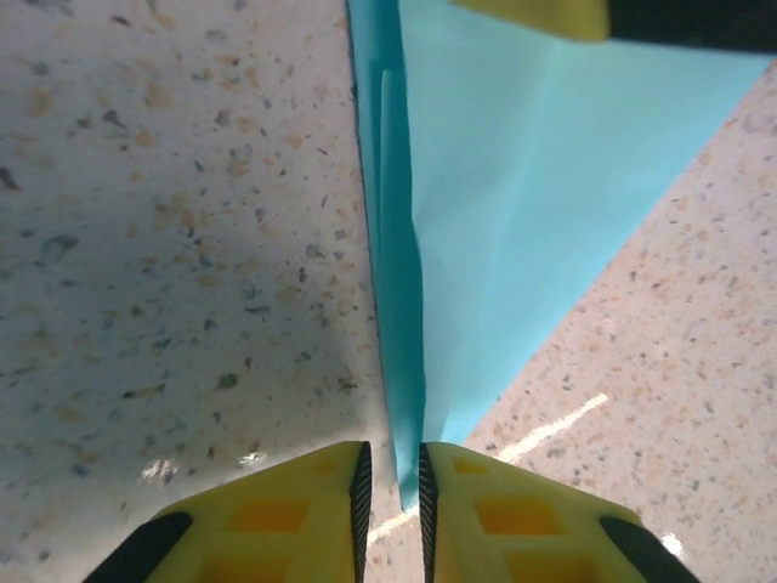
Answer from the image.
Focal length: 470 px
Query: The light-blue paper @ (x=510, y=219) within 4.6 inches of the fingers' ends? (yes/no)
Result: yes
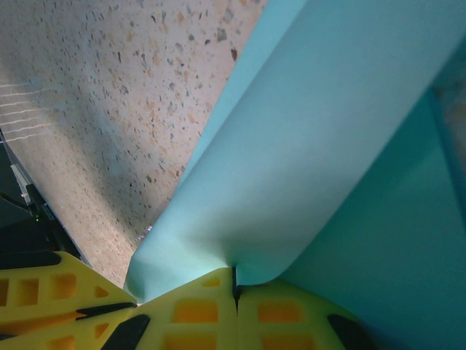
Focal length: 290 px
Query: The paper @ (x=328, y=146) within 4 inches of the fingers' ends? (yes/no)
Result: yes
